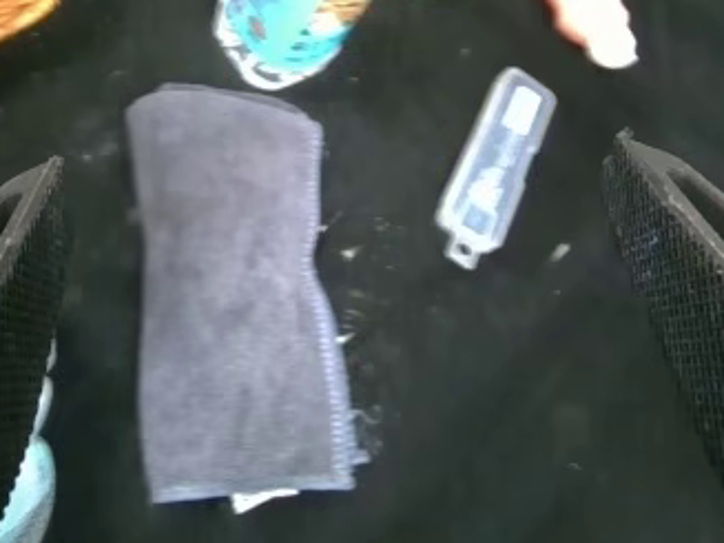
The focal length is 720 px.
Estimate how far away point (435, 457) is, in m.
0.33
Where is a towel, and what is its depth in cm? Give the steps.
Pixel: (229, 311)
Endpoints: (206, 87), (257, 498)
Size in pixels = √((257 - 206)² + (498 - 87)²) = 414 px
True size ≈ 17.6 cm
Distance from the camera = focal length × true size / size in pixels = 720 × 17.6 / 414 = 30.6 cm
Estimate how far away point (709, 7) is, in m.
0.56
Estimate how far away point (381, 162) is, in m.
0.39
